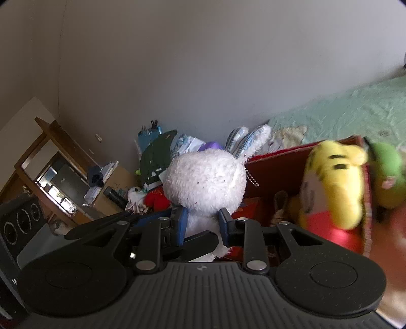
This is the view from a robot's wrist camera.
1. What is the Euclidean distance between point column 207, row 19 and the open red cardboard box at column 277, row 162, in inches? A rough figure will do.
About 19 in, straight-line.
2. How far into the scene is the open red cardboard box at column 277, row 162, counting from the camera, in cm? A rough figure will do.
28 cm or so.
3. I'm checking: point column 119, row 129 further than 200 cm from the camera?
no
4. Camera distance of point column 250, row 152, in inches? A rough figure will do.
Approximately 6 in.
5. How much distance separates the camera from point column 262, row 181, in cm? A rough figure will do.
It's roughly 33 cm from the lens.
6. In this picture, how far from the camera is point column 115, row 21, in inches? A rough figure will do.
Estimated at 22 in.
